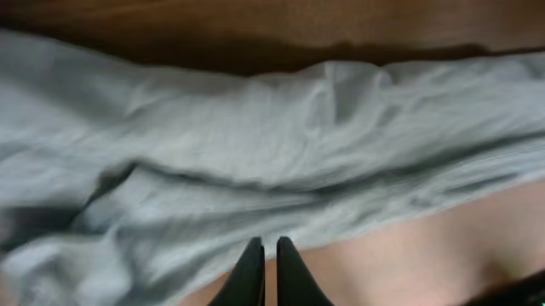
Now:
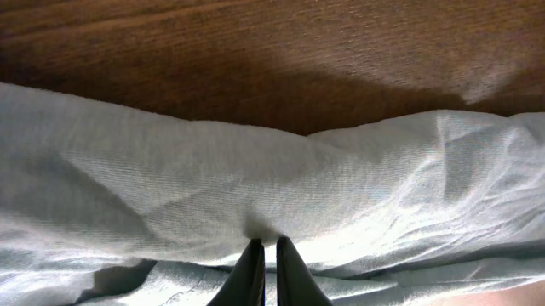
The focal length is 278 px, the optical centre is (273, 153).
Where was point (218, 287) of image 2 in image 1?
[197, 192]
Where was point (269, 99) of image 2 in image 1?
[228, 58]
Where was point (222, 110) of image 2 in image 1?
[198, 64]
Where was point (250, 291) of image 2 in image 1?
on the gripper
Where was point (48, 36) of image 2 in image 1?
[96, 13]
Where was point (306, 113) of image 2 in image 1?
[254, 69]
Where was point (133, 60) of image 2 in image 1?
[143, 30]
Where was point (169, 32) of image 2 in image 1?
[165, 13]
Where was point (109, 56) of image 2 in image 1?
[130, 27]
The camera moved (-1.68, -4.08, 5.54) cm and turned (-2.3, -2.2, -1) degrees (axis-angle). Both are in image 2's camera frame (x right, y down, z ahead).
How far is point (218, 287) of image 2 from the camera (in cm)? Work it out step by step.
In image 1: (197, 192)
Lens distortion: small
Without the rotation = (197, 192) rotated by (2.3, 2.2, 1) degrees = (208, 179)
Parallax in y = 179 − 287 = -108 px
Pixels from centre = 179 − 153 = 26 px
Depth = (focal length × move down − pixels from centre × move ahead) ÷ parallax = (278 × (-4.08) − 26 × 5.54) ÷ (-108) = (-1134.24 − 144.04) ÷ (-108) = -1278.28 ÷ (-108) = 11.8 cm
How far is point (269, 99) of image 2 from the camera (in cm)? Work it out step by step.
In image 1: (228, 58)
Lens distortion: small
Without the rotation = (228, 58) rotated by (2.3, 2.2, 1) degrees = (240, 45)
Parallax in y = 45 − 99 = -54 px
Pixels from centre = 45 − 153 = -108 px
Depth = (focal length × move down − pixels from centre × move ahead) ÷ parallax = (278 × (-4.08) − (-108) × 5.54) ÷ (-54) = (-1134.24 − (-598.32)) ÷ (-54) = -535.92 ÷ (-54) = 9.9 cm
